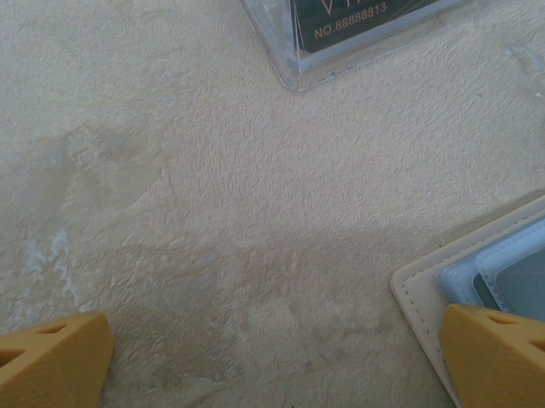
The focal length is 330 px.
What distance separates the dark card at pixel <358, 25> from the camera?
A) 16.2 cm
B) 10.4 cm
B
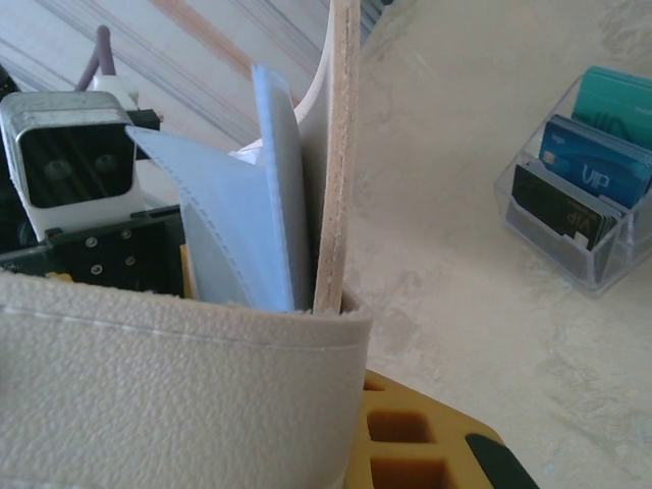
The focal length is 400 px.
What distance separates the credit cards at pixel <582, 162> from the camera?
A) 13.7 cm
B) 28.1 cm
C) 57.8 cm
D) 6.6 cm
B
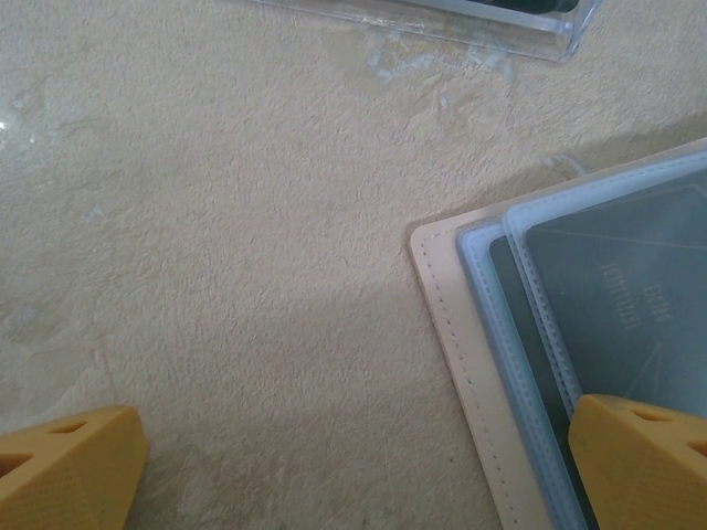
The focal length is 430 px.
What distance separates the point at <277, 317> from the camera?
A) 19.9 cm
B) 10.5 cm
B
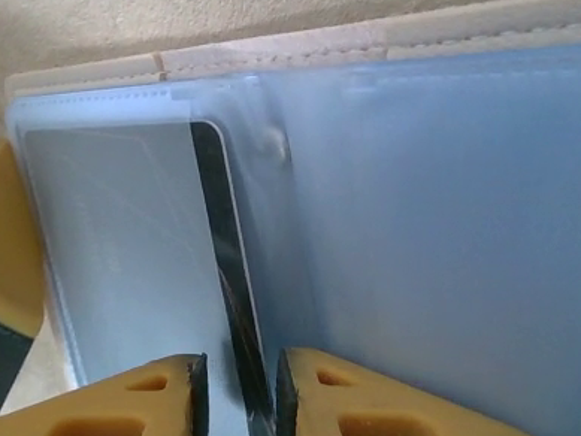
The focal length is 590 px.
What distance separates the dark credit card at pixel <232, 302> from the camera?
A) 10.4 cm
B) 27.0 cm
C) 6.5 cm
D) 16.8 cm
A
